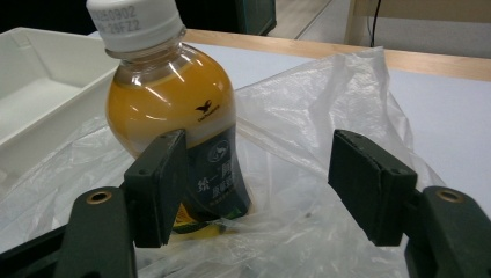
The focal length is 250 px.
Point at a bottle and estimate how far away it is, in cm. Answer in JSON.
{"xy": [170, 90], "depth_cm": 9.7}
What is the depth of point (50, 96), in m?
0.391
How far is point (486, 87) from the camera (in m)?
0.268
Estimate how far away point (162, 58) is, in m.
0.095
